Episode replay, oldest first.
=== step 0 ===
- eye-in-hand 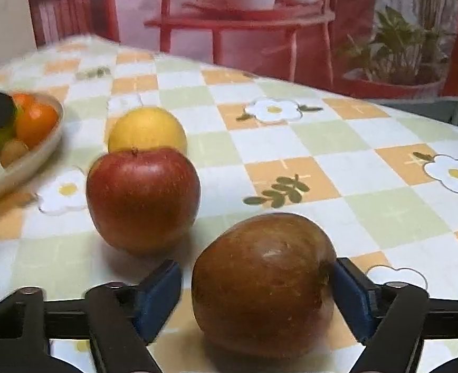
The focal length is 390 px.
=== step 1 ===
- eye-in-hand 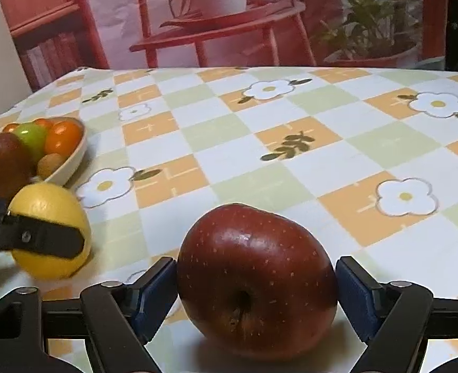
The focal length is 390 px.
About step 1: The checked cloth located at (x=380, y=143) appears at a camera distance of 28.3 centimeters.
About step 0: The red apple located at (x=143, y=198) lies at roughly 18.8 centimeters from the camera.
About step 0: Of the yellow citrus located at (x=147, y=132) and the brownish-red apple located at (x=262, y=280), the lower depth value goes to the brownish-red apple.
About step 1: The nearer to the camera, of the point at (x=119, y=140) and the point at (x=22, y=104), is the point at (x=119, y=140).
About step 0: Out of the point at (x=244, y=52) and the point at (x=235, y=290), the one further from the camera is the point at (x=244, y=52).
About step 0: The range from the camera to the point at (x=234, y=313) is 12.7 centimeters.
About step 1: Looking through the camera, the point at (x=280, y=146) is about 31.2 centimeters away.
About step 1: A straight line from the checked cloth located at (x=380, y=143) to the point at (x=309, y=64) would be 82.0 centimeters long.
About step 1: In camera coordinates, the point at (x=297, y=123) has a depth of 33.7 centimeters.
